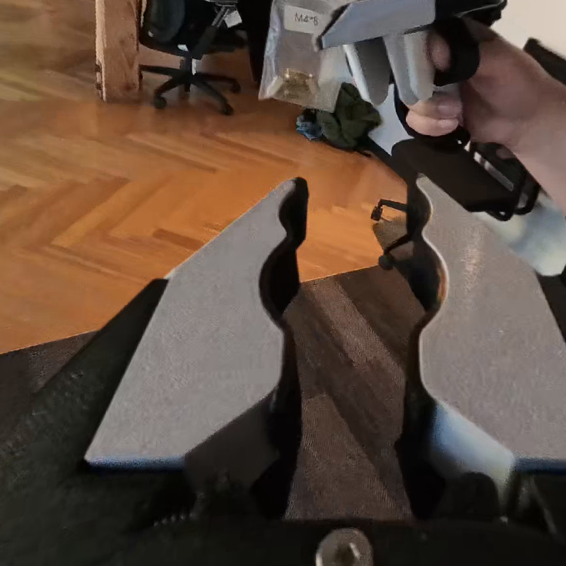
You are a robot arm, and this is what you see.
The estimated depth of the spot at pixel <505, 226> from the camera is 223.4 cm.
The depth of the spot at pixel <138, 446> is 7.2 cm.
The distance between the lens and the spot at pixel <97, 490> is 6.9 cm.
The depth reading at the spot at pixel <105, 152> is 244.6 cm.
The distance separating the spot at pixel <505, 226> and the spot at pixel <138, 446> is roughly 246.1 cm.
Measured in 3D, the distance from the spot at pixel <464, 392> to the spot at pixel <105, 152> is 261.6 cm.
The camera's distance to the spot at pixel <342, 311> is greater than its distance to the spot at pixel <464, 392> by 181.4 cm.
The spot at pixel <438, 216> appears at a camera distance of 10.6 cm.
